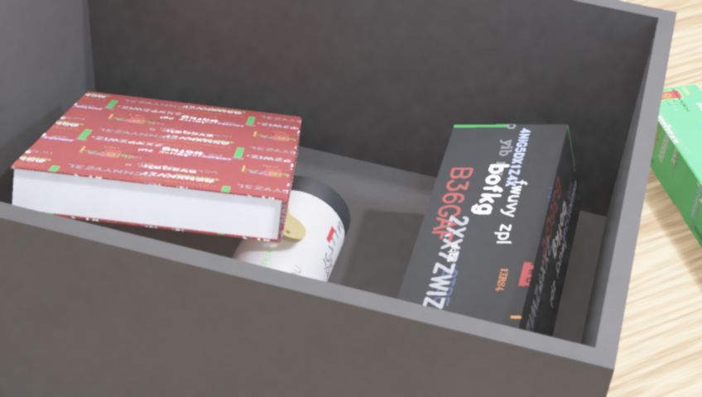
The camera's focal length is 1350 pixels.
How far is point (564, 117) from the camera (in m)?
0.887
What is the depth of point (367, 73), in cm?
90.8
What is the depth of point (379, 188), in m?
0.939
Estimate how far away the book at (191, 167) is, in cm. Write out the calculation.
Real size ≈ 14.7 cm
Edge pixels: (29, 148), (293, 179)
Size in the image = √((293 - 29)² + (179 - 148)²) = 266 px
Depth = focal length × real size / size in the image = 1350 × 14.7 / 266 = 74.6 cm
